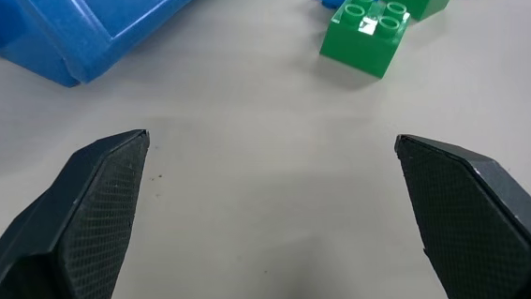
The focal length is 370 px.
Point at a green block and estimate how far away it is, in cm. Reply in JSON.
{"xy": [365, 31], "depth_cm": 16.8}
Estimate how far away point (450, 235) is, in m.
0.075
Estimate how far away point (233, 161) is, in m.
0.131
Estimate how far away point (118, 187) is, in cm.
7.9
